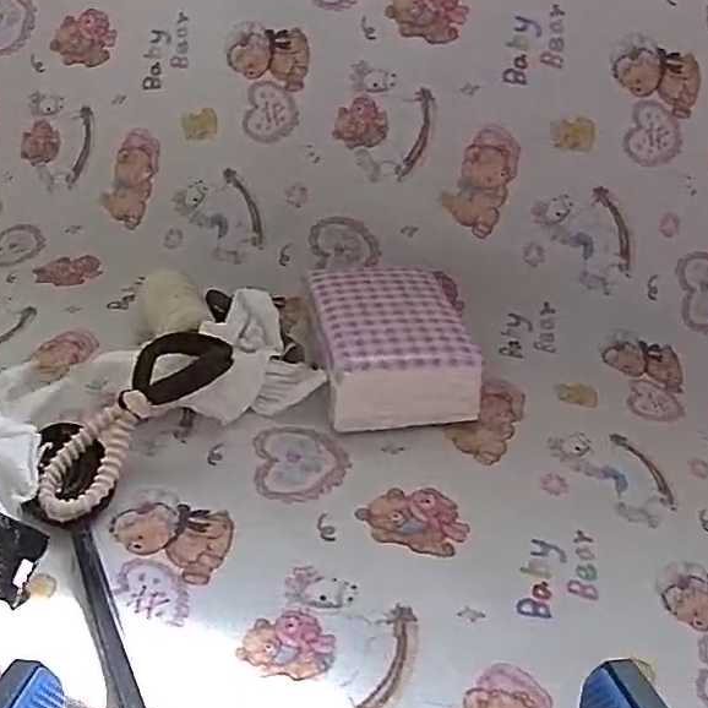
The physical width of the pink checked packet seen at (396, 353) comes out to 54 mm.
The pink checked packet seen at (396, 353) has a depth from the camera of 245 mm.
